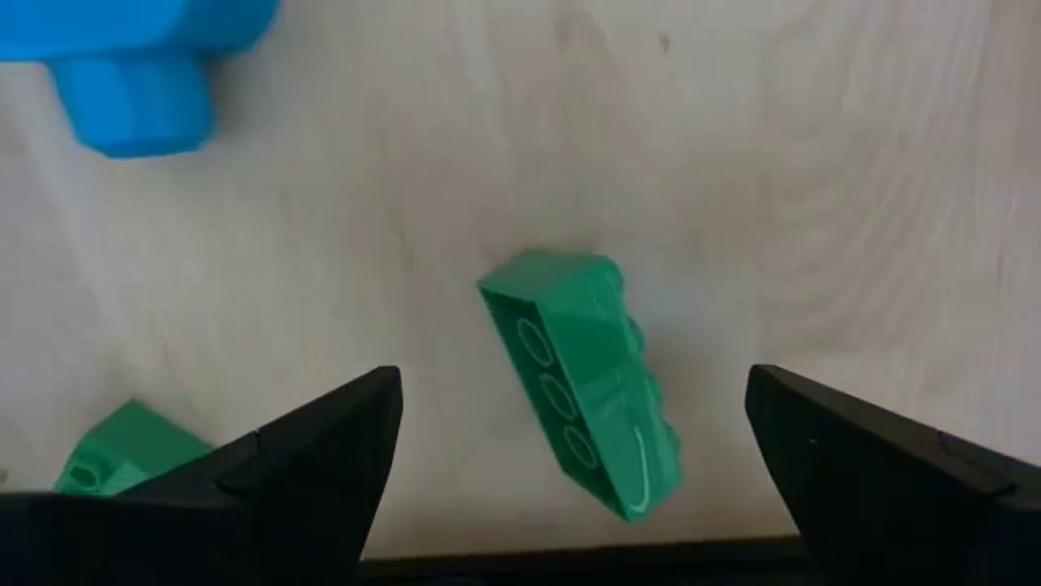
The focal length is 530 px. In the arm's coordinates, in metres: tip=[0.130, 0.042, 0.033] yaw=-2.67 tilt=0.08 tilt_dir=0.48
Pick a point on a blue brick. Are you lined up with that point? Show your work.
Blue brick: at (148, 64)
Where the gripper would land: (573, 368)
Gap right in the image ≈ -0.086 m
Gap up in the image ≈ 0.062 m
Image right, in the arm's axes = (cos(yaw), sin(yaw)) = (cos(-2.67), sin(-2.67)) = (-0.891, -0.454)
Image up, in the arm's axes = (-sin(yaw), cos(yaw)) = (0.454, -0.891)
Move = gap right × image right + gap up × image up = -0.086 × (-0.891, -0.454) + 0.062 × (0.454, -0.891) = (0.105, -0.016) m
Goal = tip + move = (0.130, 0.042) + (0.105, -0.016) = (0.235, 0.026) m
Distance to move = √(0.105² + (-0.016)²) = 0.106 m
Lined up (within 0.02 m)? 0.106 ≥ 0.02, so no
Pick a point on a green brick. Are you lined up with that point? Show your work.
Green brick: at (584, 378)
Where the gripper would land: (573, 368)
Gap right in the image ≈ 0.002 m
Gap up in the image ≈ -0.002 m
Image right, in the arm's axes = (cos(yaw), sin(yaw)) = (cos(-2.67), sin(-2.67)) = (-0.891, -0.454)
Image up, in the arm's axes = (-sin(yaw), cos(yaw)) = (0.454, -0.891)
Move = gap right × image right + gap up × image up = 0.002 × (-0.891, -0.454) + (-0.002) × (0.454, -0.891) = (-0.003, 0.001) m
Goal = tip + move = (0.130, 0.042) + (-0.003, 0.001) = (0.127, 0.043) m
Distance to move = √((-0.003)² + 0.001²) = 0.003 m
Lined up (within 0.02 m)? 0.003 < 0.02, so yes
